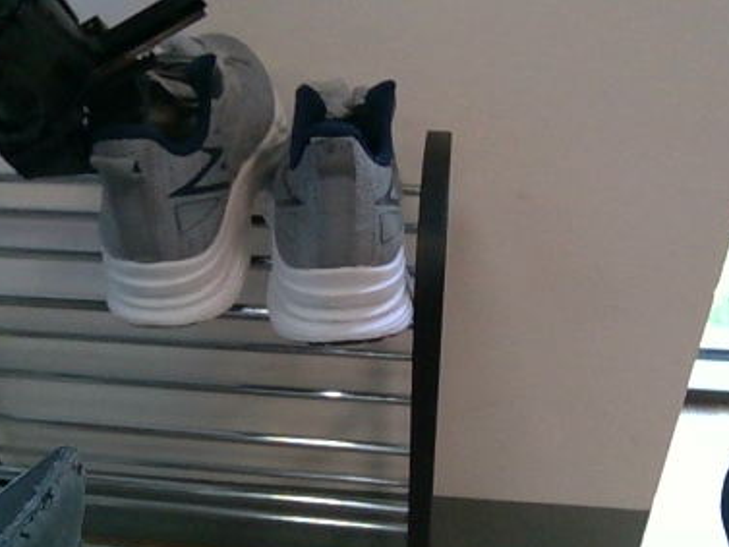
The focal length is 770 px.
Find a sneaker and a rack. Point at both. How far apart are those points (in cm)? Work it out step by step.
Sneaker: pixel (337, 287), depth ~ 39.9 cm
Rack: pixel (260, 464), depth ~ 82.9 cm
Difference across the image ~ 20.2 cm
Depth difference = 82.9 - 39.9 = 43.0 cm
Straight-line distance = sqrt(difference across the image**2 + depth difference**2) = sqrt(20.2**2 + 43.0**2) = 47.5 cm
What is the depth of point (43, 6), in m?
0.32
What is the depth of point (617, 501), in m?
0.82
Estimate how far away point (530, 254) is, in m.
0.66
